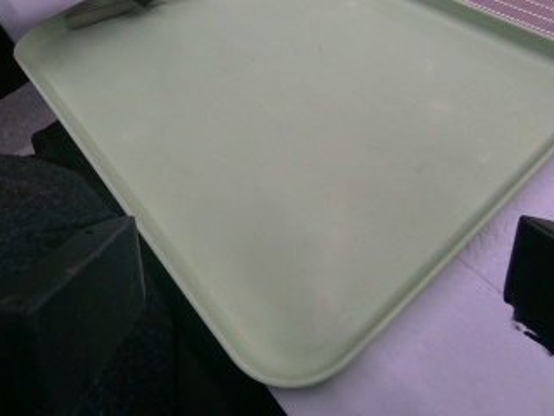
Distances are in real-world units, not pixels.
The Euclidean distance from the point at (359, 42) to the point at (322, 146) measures 10 centimetres.
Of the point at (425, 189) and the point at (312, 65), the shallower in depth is the point at (425, 189).
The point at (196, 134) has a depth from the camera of 25 centimetres.
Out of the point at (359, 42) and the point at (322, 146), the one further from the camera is the point at (359, 42).
